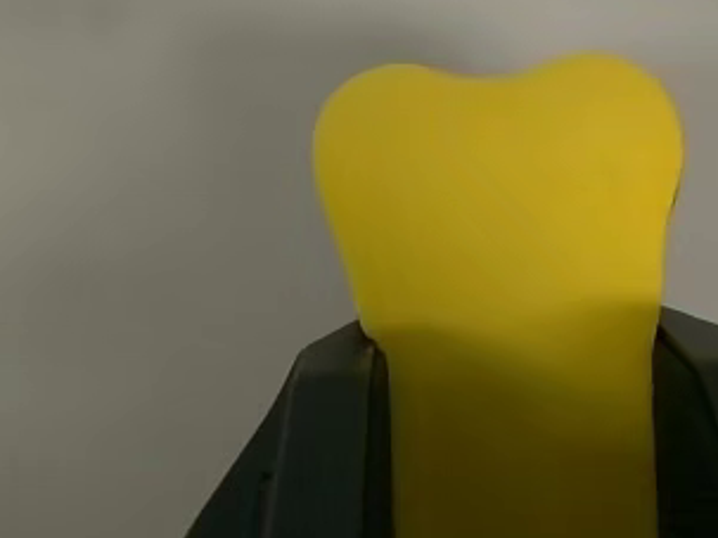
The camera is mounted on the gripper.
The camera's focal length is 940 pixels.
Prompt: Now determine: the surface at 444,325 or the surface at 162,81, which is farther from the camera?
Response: surface at 162,81

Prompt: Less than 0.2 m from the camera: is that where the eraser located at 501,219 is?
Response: Yes

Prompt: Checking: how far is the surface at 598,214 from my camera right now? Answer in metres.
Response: 0.087

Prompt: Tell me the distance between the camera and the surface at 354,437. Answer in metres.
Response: 0.073

